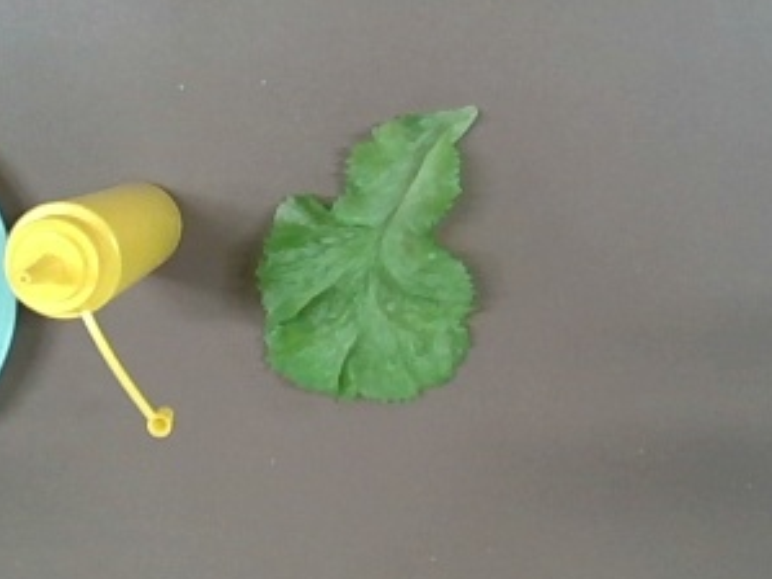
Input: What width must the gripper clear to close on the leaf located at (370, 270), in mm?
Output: ~100 millimeters
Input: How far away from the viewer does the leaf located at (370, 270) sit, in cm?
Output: ~53.2 centimeters
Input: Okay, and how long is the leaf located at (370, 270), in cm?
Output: ~14.4 centimeters
